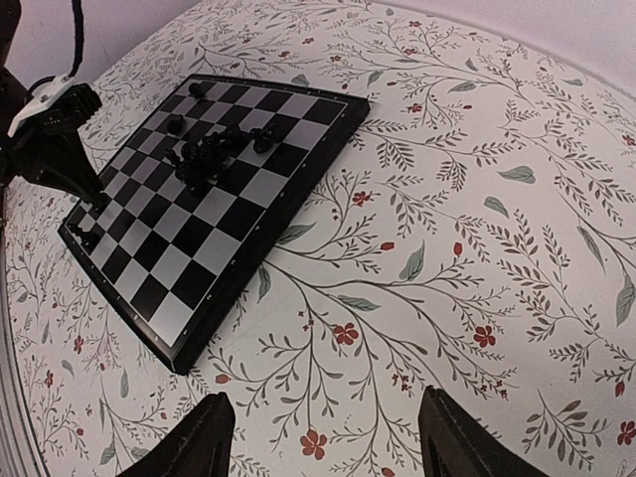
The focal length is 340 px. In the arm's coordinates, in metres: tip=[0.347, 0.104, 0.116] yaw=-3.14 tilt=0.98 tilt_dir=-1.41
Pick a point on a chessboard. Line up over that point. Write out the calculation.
Chessboard: at (173, 255)
Going straight down, the gripper lands at: (366, 410)
Error right in the picture ≈ -0.148 m
Error up in the picture ≈ 0.119 m
Picture right, in the arm's axes = (cos(yaw), sin(yaw)) = (cos(-3.14), sin(-3.14)) = (-1.000, -0.002)
Picture up, in the arm's axes = (-sin(yaw), cos(yaw)) = (0.002, -1.000)
Move = error right × picture right + error up × picture up = -0.148 × (-1.000, -0.002) + 0.119 × (0.002, -1.000) = (0.148, -0.119) m
Goal = tip + move = (0.347, 0.104) + (0.148, -0.119) = (0.495, -0.015) m
Distance to move = √(0.148² + (-0.119)²) = 0.190 m
Lined up to begin with (within 0.02 m)? 0.190 ≥ 0.02, so no
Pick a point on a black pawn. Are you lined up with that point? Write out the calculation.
Black pawn: at (195, 89)
Going straight down, the gripper lands at: (366, 410)
Error right in the picture ≈ -0.175 m
Error up in the picture ≈ 0.345 m
Picture right, in the arm's axes = (cos(yaw), sin(yaw)) = (cos(-3.14), sin(-3.14)) = (-1.000, -0.002)
Picture up, in the arm's axes = (-sin(yaw), cos(yaw)) = (0.002, -1.000)
Move = error right × picture right + error up × picture up = -0.175 × (-1.000, -0.002) + 0.345 × (0.002, -1.000) = (0.176, -0.345) m
Goal = tip + move = (0.347, 0.104) + (0.176, -0.345) = (0.523, -0.241) m
Distance to move = √(0.176² + (-0.345)²) = 0.387 m
Lined up (within 0.02 m)? 0.387 ≥ 0.02, so no
